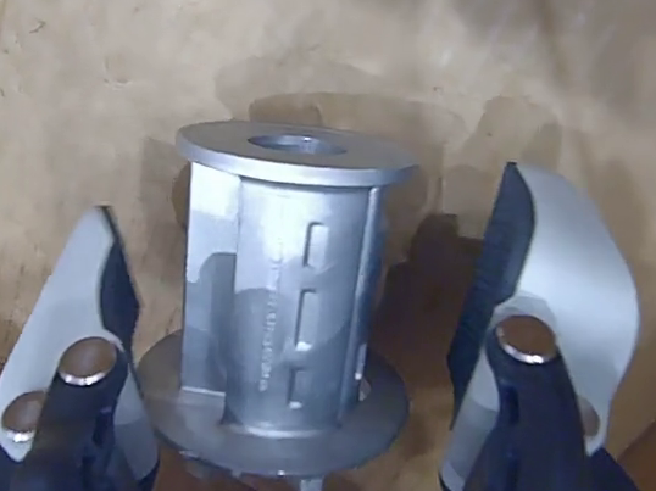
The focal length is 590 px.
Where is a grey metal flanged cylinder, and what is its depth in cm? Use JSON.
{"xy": [283, 291], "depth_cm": 9.8}
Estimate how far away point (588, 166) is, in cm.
12.6
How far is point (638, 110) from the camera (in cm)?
12.0
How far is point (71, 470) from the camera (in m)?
0.071
